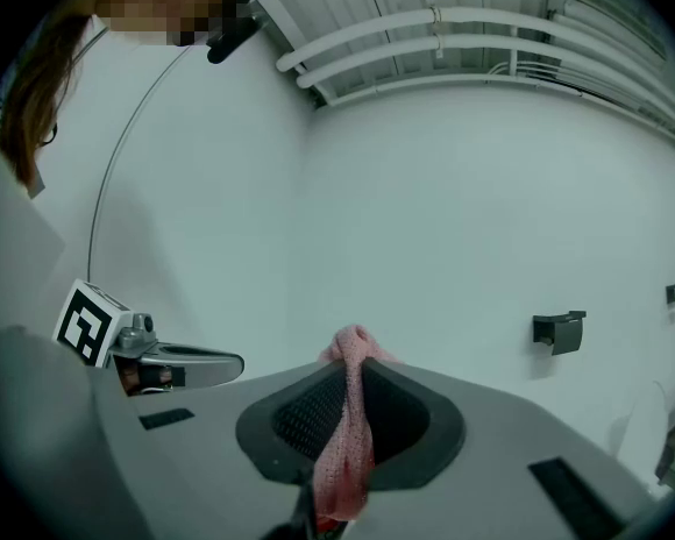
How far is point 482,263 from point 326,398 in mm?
684

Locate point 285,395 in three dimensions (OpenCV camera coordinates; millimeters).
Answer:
(-22, 51, 63)

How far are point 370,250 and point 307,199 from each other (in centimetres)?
48.3

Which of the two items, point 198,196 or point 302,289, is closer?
point 198,196

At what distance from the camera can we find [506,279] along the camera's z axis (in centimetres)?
46.2

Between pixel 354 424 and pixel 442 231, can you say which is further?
pixel 442 231

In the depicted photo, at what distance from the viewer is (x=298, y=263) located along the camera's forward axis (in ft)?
2.858

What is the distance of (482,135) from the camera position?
57.0 cm

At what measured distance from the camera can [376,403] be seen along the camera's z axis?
82 mm

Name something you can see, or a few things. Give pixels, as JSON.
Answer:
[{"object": "cloth", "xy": [345, 431]}]

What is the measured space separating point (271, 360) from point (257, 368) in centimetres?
7.9

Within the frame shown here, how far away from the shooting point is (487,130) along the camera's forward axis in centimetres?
56.1

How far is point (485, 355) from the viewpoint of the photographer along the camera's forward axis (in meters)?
0.448

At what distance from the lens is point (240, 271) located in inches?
25.76

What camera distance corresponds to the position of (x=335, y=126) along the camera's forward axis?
98.2cm

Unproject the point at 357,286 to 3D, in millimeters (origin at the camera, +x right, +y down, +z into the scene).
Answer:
(82, 69, 711)

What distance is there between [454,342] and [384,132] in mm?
1073

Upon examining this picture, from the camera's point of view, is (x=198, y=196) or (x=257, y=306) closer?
(x=198, y=196)
